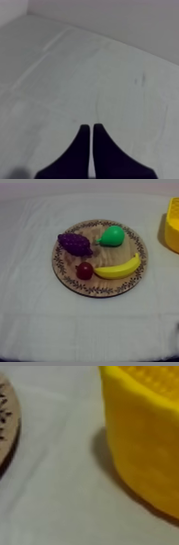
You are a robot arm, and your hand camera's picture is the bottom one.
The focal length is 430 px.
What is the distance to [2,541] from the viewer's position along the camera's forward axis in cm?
30.8

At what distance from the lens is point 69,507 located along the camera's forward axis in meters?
0.338

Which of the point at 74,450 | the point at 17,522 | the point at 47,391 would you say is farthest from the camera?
the point at 47,391

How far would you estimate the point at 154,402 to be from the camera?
0.272m

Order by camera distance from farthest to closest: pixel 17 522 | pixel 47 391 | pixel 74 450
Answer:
pixel 47 391 > pixel 74 450 > pixel 17 522

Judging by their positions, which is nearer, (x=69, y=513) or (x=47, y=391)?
(x=69, y=513)

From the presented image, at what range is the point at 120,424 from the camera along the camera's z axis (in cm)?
31.4

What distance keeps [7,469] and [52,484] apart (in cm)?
4.3

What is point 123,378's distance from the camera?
288mm

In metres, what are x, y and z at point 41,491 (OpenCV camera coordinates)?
(-0.040, 0.029, 0.348)

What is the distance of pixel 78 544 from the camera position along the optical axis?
312 millimetres

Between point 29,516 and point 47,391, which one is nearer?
point 29,516

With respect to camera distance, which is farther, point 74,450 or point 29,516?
point 74,450

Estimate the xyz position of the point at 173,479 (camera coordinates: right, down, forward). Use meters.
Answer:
(0.061, 0.017, 0.303)

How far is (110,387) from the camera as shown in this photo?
0.303 metres

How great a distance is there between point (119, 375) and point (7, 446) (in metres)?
0.124

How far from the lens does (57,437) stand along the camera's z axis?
39.8cm

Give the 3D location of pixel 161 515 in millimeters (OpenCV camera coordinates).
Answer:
(59, 49, 340)

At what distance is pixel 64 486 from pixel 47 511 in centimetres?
3.1

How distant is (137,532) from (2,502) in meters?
0.110

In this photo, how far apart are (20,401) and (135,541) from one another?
0.199m

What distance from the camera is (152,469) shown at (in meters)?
0.311
